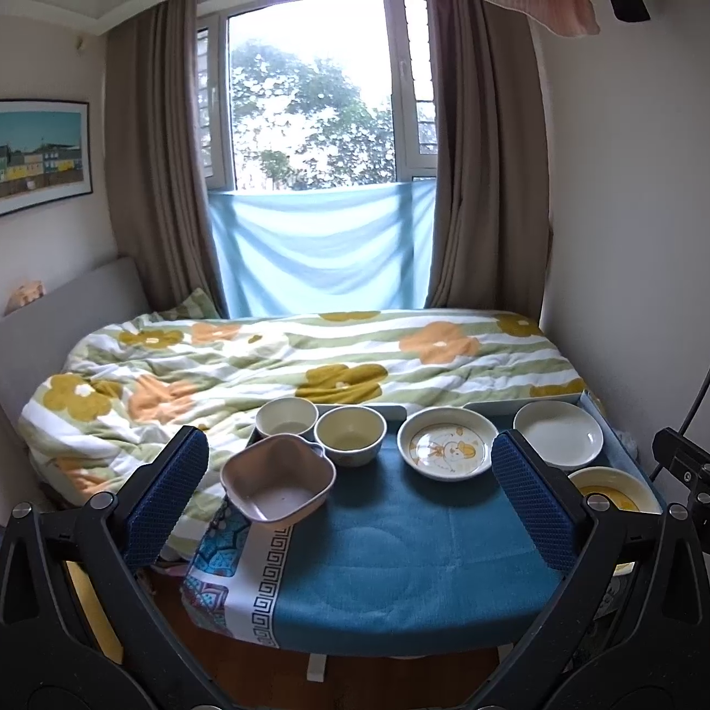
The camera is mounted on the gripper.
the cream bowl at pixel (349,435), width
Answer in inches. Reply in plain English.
Just about 4.4 inches.

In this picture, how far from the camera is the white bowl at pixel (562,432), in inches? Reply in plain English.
Somewhere near 20.2 inches.

